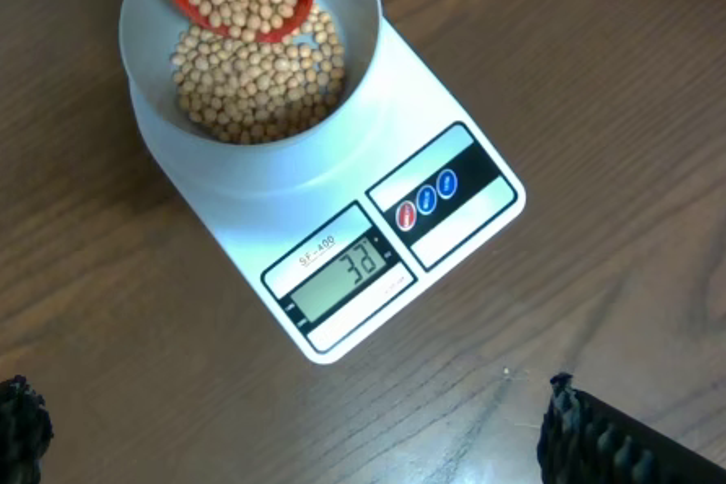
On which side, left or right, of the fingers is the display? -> Looks like right.
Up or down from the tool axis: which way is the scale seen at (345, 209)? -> You'd move down.
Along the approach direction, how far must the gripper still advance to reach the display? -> Still 18 cm.
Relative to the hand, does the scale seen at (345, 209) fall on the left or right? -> That's right.
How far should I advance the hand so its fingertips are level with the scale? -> 19 cm forward.
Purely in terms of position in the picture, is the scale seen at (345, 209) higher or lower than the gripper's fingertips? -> In the picture, the scale seen at (345, 209) appears higher than the gripper's fingertips.
